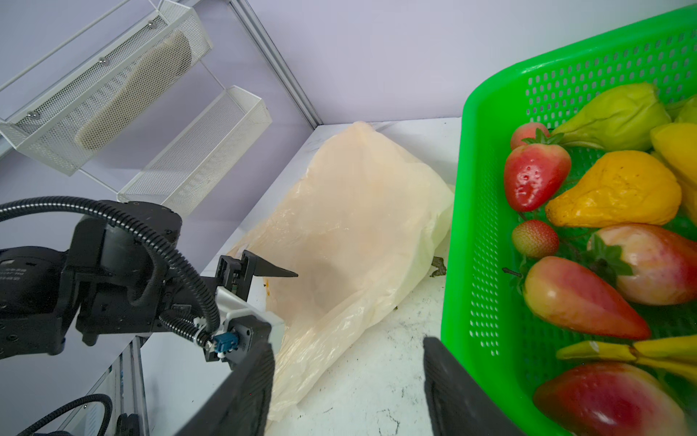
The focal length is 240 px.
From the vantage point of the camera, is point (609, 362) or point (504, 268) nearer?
point (609, 362)

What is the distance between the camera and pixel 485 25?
13.58 inches

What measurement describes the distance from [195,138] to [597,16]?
70.0 cm

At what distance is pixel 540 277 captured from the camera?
197mm

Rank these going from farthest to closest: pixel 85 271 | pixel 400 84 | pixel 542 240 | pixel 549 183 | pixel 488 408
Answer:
pixel 400 84, pixel 549 183, pixel 542 240, pixel 85 271, pixel 488 408

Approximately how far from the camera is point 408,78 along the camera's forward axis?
1.571 feet

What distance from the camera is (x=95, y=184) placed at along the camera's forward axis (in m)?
0.486

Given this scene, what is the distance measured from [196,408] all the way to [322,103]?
68.9 cm

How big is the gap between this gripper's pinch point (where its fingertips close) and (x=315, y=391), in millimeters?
261

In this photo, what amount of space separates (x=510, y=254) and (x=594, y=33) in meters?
0.268

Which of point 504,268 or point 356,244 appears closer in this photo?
point 504,268

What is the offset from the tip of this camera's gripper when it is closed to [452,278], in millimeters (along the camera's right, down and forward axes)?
(88, 1, 104)

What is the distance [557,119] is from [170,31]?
0.596 metres

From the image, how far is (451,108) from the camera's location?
0.470 meters

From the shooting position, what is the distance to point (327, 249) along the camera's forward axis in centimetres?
43.0

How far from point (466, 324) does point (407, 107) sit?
458 millimetres

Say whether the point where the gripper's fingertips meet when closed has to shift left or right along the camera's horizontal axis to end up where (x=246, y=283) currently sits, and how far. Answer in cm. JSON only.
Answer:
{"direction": "left", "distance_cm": 11.4}

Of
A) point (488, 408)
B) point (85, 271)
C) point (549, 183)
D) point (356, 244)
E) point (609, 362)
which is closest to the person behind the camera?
point (488, 408)

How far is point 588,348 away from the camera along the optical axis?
0.173m

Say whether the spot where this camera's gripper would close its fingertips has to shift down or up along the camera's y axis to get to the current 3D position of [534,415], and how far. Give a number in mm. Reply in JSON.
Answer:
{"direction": "down", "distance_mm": 85}

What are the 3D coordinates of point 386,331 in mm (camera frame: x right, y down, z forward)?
(51, 138, 298)

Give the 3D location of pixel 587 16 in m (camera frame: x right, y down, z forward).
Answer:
(0.282, -0.210, 0.282)

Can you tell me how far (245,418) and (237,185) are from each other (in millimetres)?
677

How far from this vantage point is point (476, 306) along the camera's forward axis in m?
0.197

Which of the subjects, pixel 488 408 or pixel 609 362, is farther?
pixel 609 362

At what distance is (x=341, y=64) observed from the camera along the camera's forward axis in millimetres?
554

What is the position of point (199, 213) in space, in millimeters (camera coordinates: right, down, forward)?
(-375, 7, 635)
